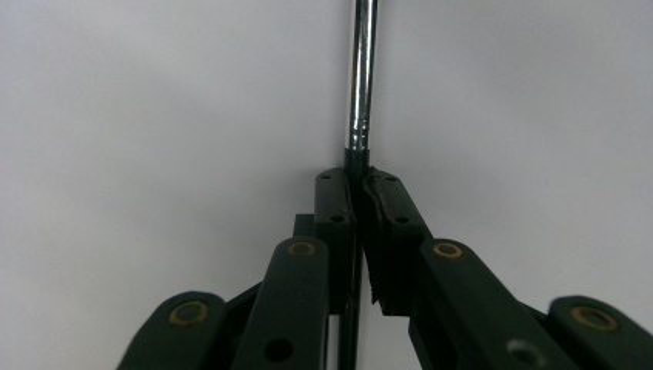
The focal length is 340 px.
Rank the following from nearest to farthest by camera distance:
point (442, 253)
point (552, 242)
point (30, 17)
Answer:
point (442, 253)
point (30, 17)
point (552, 242)

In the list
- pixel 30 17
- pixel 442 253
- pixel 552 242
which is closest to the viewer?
pixel 442 253

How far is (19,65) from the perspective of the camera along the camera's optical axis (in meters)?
0.10

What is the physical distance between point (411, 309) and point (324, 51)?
7.1 cm

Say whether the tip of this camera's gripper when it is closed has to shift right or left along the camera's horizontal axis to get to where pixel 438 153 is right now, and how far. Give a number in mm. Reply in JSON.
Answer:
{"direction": "right", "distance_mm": 26}

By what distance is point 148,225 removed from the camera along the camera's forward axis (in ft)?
0.36

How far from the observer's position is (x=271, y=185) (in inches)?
4.20

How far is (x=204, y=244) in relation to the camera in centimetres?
11.3

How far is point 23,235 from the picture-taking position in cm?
11.2

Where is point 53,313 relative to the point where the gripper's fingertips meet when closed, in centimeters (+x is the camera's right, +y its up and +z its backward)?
(-10.9, -3.9, -0.9)

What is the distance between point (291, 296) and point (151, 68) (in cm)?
7.9

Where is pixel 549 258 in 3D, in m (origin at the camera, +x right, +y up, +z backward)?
(0.077, -0.025, -0.115)

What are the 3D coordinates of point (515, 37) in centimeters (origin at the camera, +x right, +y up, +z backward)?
(5.3, 4.2, -9.3)

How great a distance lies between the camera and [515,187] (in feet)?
0.35

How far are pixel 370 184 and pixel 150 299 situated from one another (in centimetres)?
9.2

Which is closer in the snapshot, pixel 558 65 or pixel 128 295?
pixel 558 65

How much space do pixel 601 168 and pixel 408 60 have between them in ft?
0.23

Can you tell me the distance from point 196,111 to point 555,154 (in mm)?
111

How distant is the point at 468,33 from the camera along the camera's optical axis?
0.09 metres

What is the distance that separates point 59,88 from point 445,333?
4.74 inches

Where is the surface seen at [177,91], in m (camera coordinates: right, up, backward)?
(-0.043, 0.028, -0.098)

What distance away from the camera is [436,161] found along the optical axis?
10.4 cm

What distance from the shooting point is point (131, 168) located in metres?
0.10

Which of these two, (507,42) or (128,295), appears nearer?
(507,42)

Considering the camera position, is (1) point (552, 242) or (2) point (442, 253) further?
(1) point (552, 242)

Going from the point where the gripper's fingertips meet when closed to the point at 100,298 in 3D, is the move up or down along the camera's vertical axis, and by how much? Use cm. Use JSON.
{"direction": "down", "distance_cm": 3.2}

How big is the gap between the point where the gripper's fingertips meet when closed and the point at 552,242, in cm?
6.9
